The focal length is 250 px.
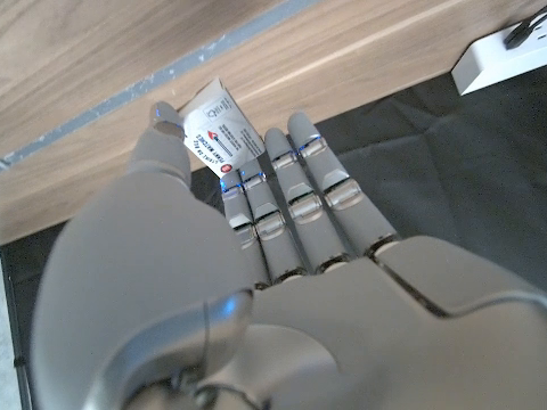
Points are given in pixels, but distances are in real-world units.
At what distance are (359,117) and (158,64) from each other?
35.4cm

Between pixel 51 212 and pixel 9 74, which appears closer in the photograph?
pixel 9 74

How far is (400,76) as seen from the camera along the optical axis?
1.440 ft

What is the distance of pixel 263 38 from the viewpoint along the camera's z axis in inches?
11.11

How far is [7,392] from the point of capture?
679 mm

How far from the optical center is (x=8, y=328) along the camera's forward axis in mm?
711

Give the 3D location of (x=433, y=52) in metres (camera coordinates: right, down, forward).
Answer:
(0.234, -0.205, 0.396)

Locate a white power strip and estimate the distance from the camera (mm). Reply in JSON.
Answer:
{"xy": [529, 42], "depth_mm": 370}

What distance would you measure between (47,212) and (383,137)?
79.1 cm

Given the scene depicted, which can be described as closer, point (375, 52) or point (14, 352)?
point (375, 52)

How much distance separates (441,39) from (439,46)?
0.013 m

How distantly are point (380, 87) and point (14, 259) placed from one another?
1.080 m

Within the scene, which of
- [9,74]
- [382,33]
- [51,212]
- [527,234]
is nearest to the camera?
[9,74]

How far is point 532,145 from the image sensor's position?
1.330ft

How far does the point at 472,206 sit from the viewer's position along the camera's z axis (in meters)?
0.415

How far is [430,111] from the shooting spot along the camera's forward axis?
1.489 feet

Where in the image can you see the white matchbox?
(215, 126)

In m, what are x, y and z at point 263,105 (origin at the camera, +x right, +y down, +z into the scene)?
(-0.017, -0.147, 0.412)

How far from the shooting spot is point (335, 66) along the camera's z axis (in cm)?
36.6
